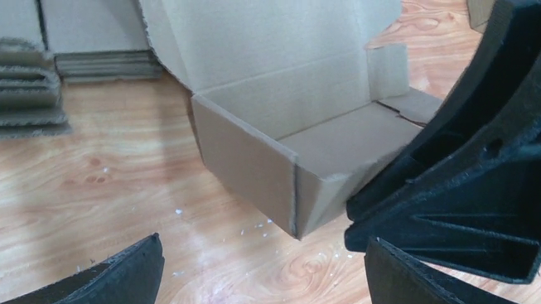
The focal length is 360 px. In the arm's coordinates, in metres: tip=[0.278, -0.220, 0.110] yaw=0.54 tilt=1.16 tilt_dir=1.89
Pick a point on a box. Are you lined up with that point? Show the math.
Box: at (301, 136)
Where the gripper would land, going straight down: (194, 256)
Gap right in the image ≈ 0.072 m
Gap up in the image ≈ 0.092 m
Image right, in the arm's axes = (cos(yaw), sin(yaw)) = (cos(0.54), sin(0.54)) = (0.858, 0.514)
Image up, in the arm's axes = (-sin(yaw), cos(yaw)) = (-0.514, 0.858)
Move = gap right × image right + gap up × image up = 0.072 × (0.858, 0.514) + 0.092 × (-0.514, 0.858) = (0.014, 0.116) m
Goal = tip + move = (0.278, -0.220) + (0.014, 0.116) = (0.292, -0.104) m
Distance to move = √(0.014² + 0.116²) = 0.117 m
Lined up (within 0.02 m)? 0.117 ≥ 0.02, so no
